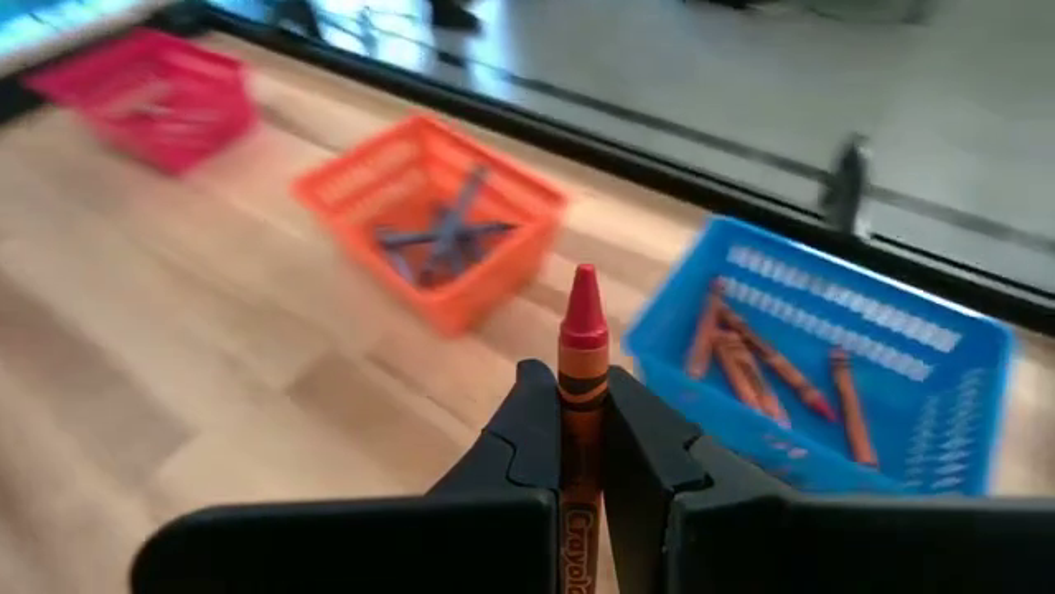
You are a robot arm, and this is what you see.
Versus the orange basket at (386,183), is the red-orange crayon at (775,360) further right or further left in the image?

right

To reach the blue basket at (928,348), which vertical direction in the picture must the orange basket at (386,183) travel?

down

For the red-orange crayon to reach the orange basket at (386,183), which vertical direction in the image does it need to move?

up

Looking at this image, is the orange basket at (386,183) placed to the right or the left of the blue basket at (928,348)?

left

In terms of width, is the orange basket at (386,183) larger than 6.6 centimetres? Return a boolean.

true

